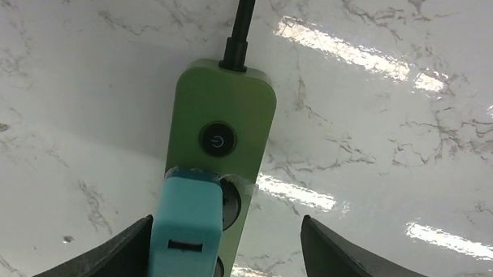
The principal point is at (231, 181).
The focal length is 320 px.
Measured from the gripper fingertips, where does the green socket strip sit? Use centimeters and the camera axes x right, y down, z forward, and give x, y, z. (-0.7, -5.9, -1.0)
